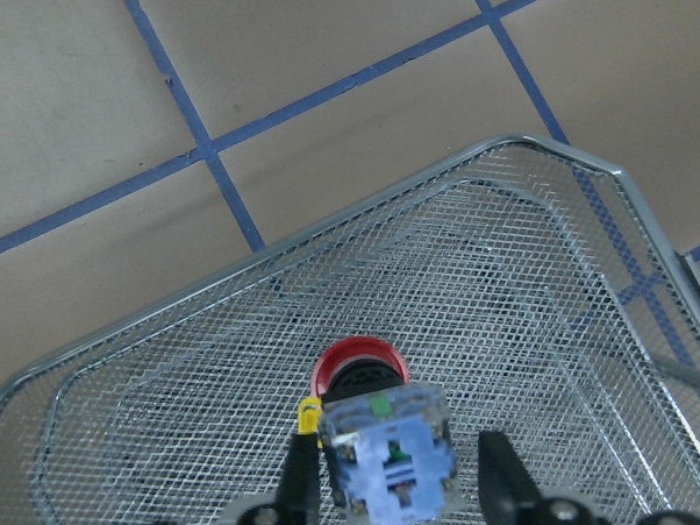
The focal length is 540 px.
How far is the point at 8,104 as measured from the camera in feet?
1.248

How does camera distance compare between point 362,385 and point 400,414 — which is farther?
point 362,385

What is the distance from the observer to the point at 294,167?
1.277 ft

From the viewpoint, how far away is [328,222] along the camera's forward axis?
0.732 feet

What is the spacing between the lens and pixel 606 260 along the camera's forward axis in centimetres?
39.8

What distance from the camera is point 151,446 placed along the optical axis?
351mm

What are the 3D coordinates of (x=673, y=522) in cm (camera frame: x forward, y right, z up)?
(10.1, 6.2, -4.9)

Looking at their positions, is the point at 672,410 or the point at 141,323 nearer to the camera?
the point at 141,323

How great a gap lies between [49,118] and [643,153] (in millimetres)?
436

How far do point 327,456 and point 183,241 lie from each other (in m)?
0.258

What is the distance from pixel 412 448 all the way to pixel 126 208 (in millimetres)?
297

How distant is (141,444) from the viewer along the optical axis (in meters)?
0.352

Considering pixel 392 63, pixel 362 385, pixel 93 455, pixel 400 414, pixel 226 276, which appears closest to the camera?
pixel 400 414

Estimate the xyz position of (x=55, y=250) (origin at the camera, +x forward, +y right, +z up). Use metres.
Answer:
(0.370, -0.200, 0.008)

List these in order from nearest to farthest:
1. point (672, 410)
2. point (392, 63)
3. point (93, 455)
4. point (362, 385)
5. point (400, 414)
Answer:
point (400, 414)
point (362, 385)
point (672, 410)
point (93, 455)
point (392, 63)

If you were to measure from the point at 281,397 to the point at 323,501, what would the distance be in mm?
71

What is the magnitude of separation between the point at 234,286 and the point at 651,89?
0.371 metres

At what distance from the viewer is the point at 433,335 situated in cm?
37.1

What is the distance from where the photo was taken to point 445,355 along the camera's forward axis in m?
0.373

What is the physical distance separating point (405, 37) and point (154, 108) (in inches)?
7.55

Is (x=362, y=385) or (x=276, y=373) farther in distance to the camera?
(x=276, y=373)

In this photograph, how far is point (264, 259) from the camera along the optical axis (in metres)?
0.218

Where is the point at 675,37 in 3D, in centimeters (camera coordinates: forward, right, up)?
(42.7, 25.9, 17.9)
